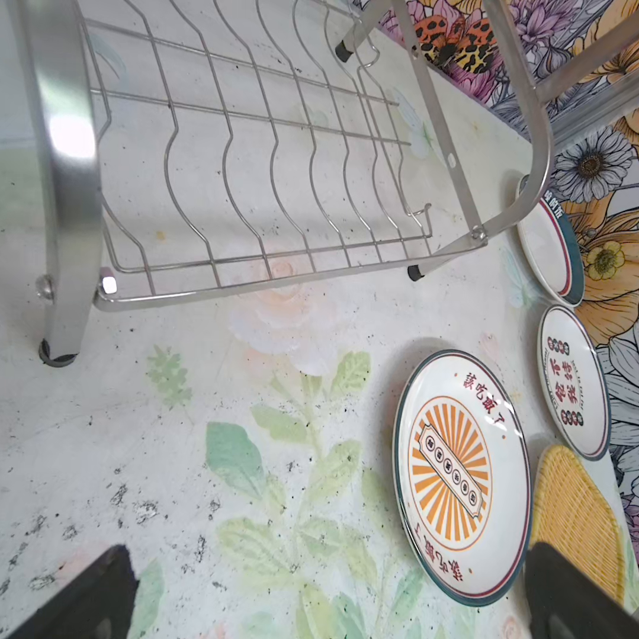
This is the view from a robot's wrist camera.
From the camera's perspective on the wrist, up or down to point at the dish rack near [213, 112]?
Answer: Up
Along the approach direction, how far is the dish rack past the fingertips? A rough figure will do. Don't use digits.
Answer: Two hundred seventy-three millimetres
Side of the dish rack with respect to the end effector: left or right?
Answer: Left
